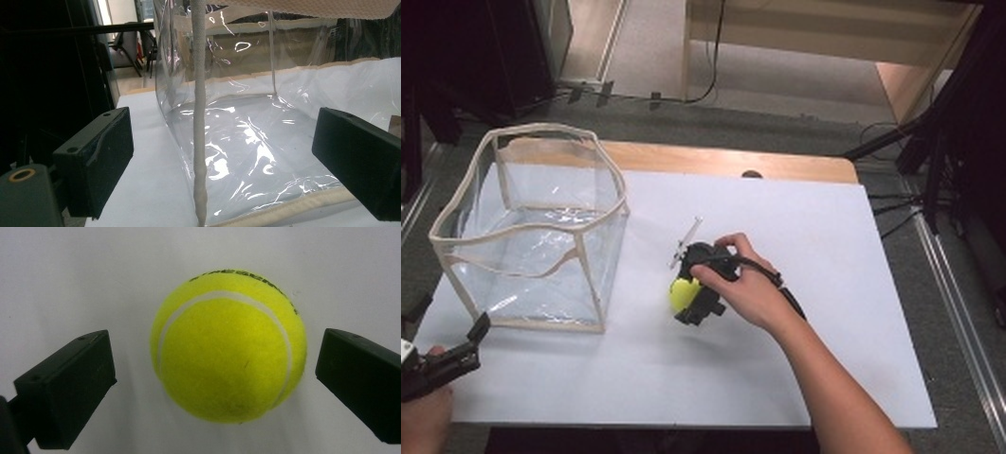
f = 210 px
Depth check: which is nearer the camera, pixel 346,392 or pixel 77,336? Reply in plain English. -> In the depth comparison of pixel 346,392 and pixel 77,336, the closer one is pixel 346,392.
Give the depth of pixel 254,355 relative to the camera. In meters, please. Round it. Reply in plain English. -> The estimated depth of pixel 254,355 from the camera is 0.06 m.
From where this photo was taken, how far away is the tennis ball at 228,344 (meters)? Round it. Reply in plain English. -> Along the camera's viewing axis, the tennis ball at 228,344 is 0.06 m out.
